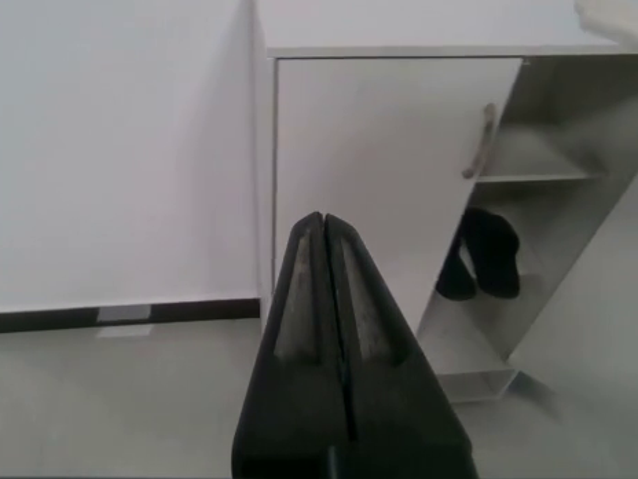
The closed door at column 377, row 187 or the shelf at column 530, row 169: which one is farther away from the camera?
the shelf

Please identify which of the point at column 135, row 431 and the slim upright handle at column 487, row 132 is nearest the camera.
the slim upright handle at column 487, row 132

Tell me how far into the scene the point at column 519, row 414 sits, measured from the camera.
1.064 m

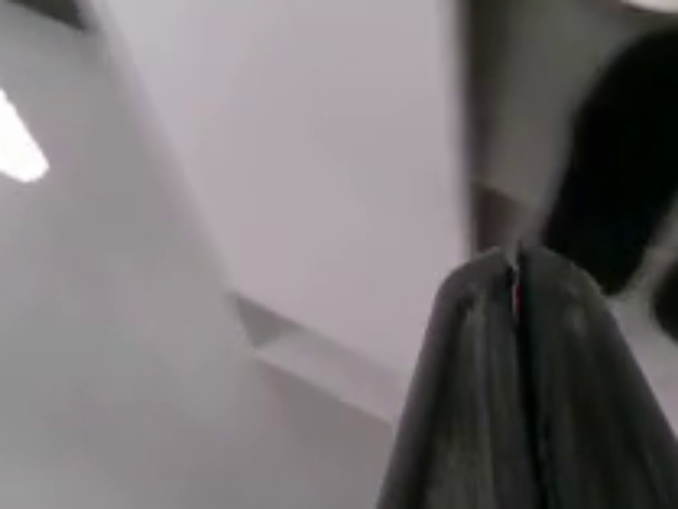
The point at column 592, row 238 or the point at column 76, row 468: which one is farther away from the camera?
the point at column 76, row 468

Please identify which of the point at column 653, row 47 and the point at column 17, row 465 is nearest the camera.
the point at column 653, row 47

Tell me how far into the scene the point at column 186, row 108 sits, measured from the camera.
0.771 m

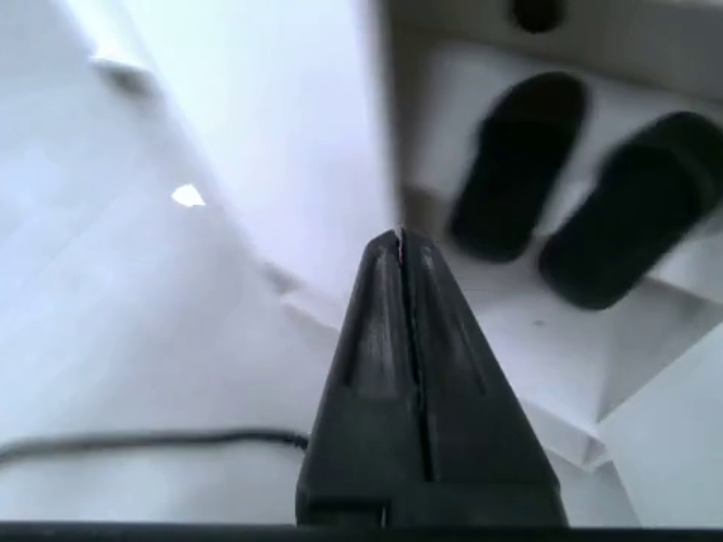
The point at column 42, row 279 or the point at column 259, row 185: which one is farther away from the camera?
the point at column 42, row 279

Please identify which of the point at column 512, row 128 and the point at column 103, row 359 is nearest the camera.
the point at column 512, row 128

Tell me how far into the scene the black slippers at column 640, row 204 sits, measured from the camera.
0.453 m

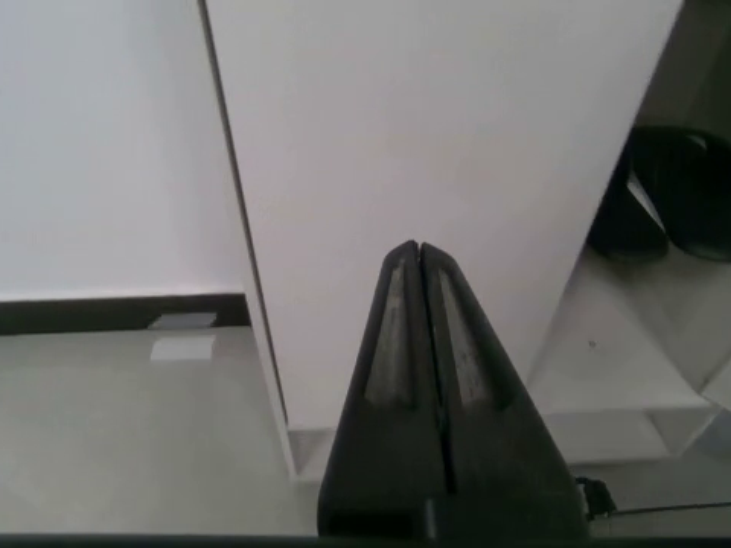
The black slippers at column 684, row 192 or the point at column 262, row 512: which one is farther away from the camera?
the point at column 262, row 512

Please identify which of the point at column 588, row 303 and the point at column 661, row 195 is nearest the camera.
the point at column 661, row 195

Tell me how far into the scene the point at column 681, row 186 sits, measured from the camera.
0.497 m

